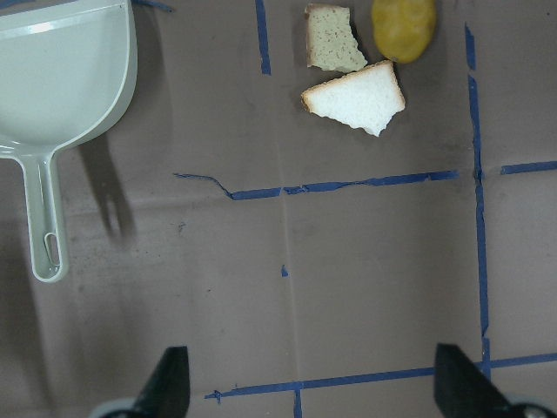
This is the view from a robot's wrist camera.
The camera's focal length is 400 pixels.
lateral and vertical gripper move to the dustpan at pixel (68, 65) (mm): 250 to the left / 185 up
fingertip advance needed to reach the dustpan at pixel (68, 65) (mm): 313
